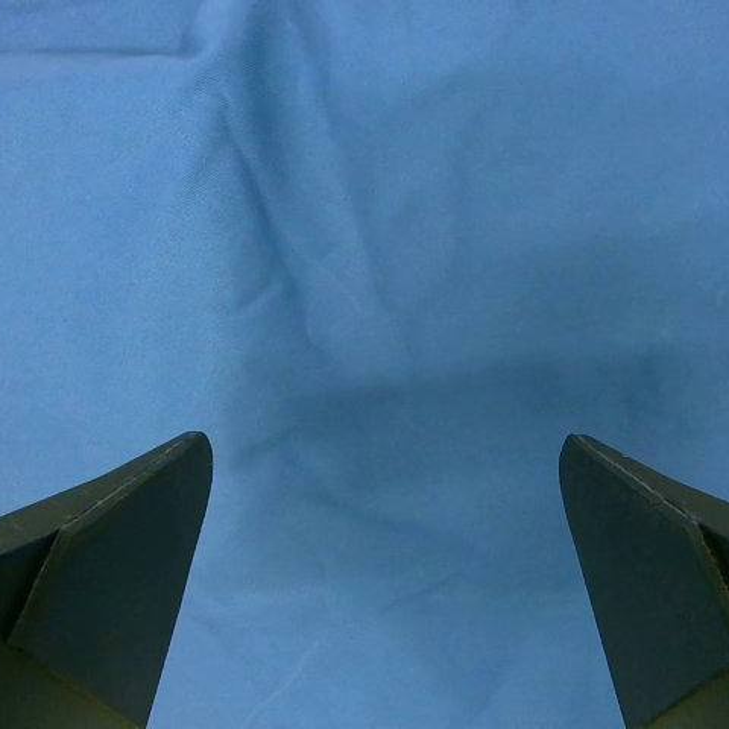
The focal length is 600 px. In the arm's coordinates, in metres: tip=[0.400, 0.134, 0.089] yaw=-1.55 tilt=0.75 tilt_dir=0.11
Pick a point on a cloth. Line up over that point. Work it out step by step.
Cloth: at (397, 243)
Going straight down, the gripper lands at: (392, 385)
Offset right in the image ≈ 0.001 m
Offset up in the image ≈ 0.053 m
Image right, in the arm's axes = (cos(yaw), sin(yaw)) = (cos(-1.55), sin(-1.55)) = (0.021, -1.000)
Image up, in the arm's axes = (-sin(yaw), cos(yaw)) = (1.000, 0.021)
Move = offset right * image right + offset up * image up = 0.001 * (0.021, -1.000) + 0.053 * (1.000, 0.021) = (0.053, 0.000) m
New position = tip + move = (0.400, 0.134) + (0.053, 0.000) = (0.453, 0.134) m
Length of the move = sqrt(0.053^2 + 0.000^2) = 0.053 m
Lined up already (within 0.02 m)? 0.053 >= 0.02, so no
